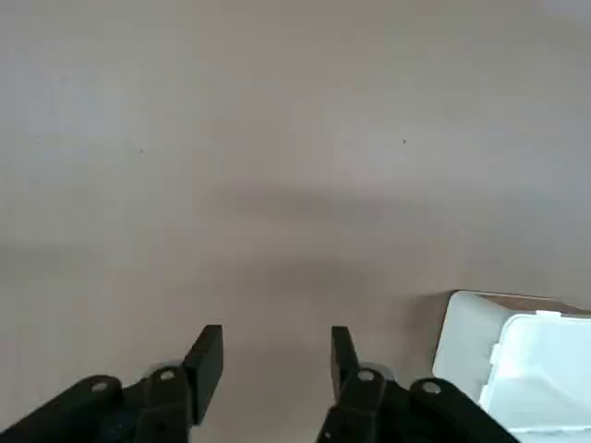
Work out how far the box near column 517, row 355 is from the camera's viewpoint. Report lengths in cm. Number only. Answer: 54.3
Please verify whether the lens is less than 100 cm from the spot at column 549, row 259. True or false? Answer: True
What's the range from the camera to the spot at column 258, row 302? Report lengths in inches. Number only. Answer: 16.7
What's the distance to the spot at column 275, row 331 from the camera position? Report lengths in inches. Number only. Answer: 17.2
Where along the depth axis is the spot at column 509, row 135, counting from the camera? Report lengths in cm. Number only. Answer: 47.5
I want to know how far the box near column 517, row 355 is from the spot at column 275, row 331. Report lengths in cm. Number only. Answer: 38.4
